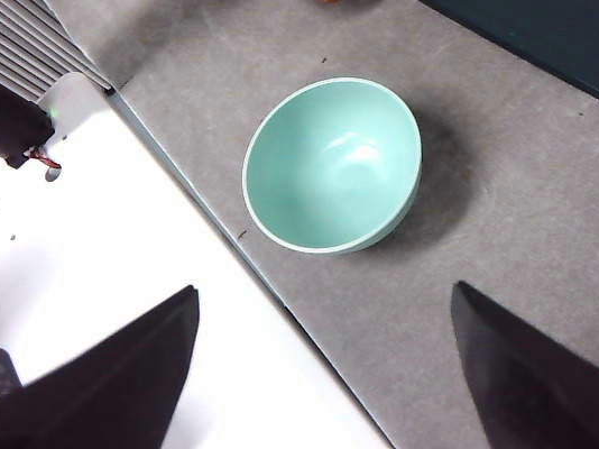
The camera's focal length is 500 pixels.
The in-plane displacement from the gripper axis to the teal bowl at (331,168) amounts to 5 mm right and 56 mm down.
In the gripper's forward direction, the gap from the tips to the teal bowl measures 245 mm.
